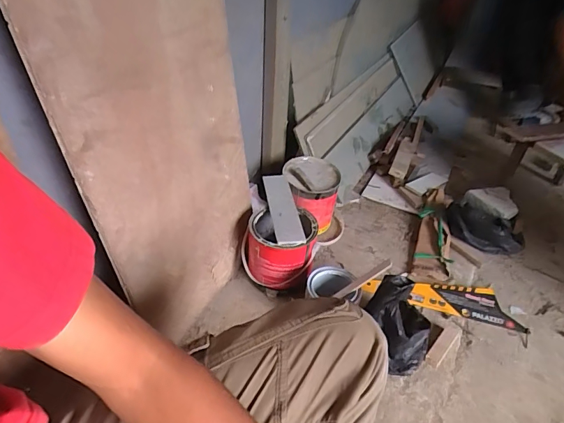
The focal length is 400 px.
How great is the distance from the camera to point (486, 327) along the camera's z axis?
87.6 cm

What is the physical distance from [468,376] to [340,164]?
2.224ft

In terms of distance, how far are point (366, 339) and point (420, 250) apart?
67.8cm

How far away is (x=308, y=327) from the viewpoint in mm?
426

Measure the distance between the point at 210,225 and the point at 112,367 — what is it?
53.1 centimetres

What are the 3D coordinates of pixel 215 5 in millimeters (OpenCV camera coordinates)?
(-114, -351, 685)

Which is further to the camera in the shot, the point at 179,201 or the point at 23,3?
the point at 179,201

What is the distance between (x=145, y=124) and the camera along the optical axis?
607 mm

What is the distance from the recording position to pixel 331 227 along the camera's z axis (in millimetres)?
1107

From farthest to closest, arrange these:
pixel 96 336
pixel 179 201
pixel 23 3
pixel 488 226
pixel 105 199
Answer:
pixel 488 226 > pixel 179 201 > pixel 105 199 > pixel 23 3 > pixel 96 336

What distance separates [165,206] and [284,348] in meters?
0.366

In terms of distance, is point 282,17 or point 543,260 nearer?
point 282,17

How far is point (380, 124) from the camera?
4.749 feet

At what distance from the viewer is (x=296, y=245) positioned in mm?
826

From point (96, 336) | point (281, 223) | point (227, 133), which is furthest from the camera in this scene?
point (281, 223)

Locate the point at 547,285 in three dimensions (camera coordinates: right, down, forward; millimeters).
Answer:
(650, 182, 981)

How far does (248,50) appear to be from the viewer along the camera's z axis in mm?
995

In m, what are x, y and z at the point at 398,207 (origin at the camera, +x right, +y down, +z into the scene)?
(0.349, -0.011, 1.197)

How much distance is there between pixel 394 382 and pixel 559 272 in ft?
1.881

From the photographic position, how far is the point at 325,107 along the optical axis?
4.176 feet

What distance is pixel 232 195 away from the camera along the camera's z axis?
871mm

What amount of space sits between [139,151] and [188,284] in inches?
11.87

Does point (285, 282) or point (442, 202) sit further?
point (442, 202)
